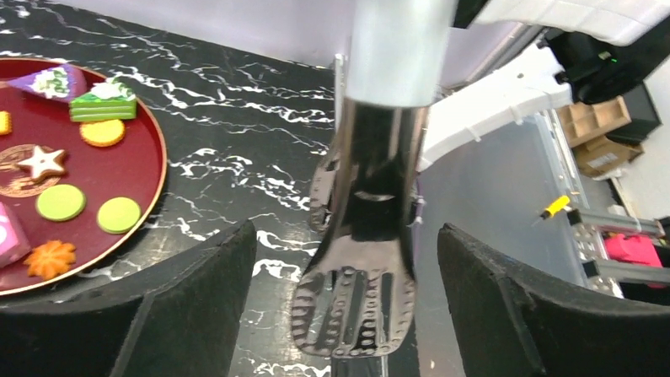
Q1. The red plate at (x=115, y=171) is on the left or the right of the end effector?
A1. Should be left.

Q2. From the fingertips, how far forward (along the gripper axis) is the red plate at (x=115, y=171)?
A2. 0.223 meters along the approach axis.

